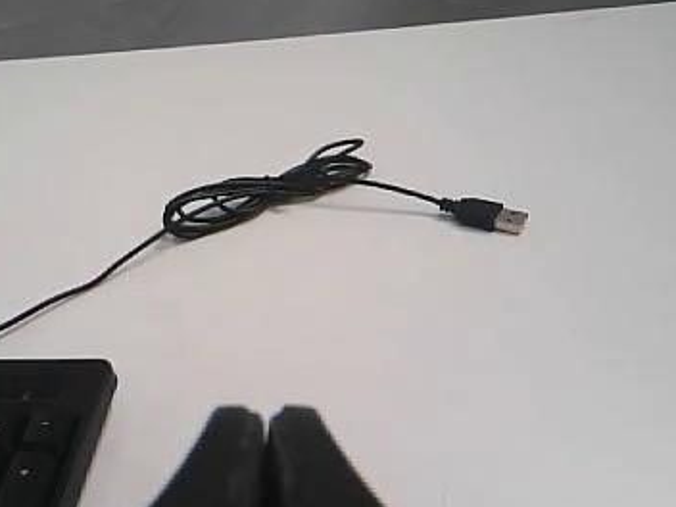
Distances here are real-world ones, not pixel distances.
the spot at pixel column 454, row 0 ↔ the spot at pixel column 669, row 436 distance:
817 mm
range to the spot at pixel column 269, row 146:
547 mm
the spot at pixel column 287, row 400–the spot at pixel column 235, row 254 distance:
108 mm
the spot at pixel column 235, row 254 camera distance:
460 mm
